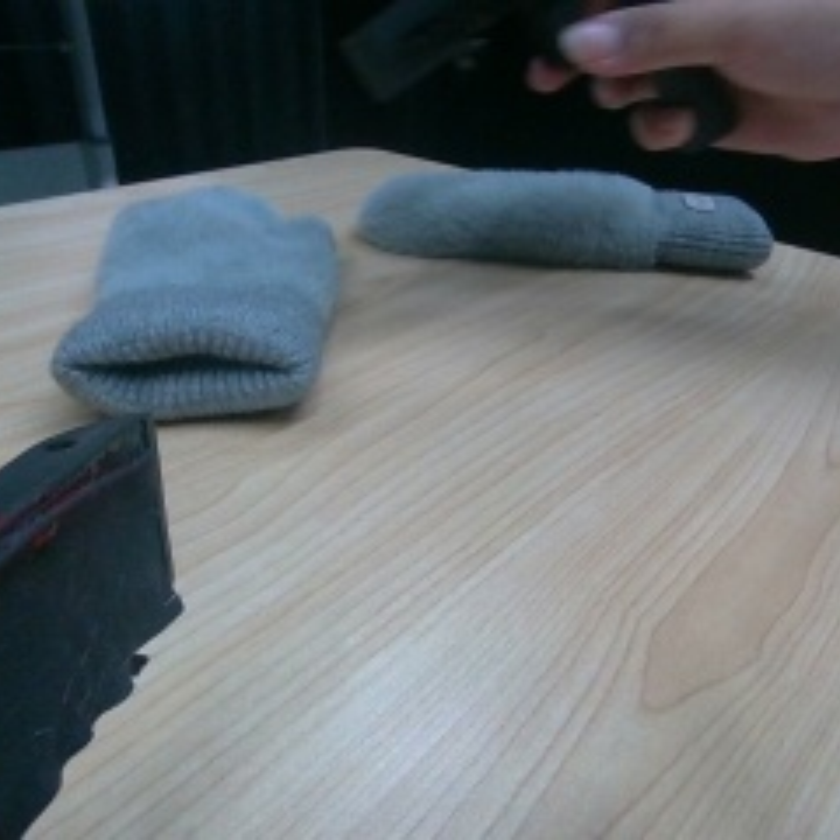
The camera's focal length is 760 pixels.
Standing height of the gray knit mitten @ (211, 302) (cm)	4
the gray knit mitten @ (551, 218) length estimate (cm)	22
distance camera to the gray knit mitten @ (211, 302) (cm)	25
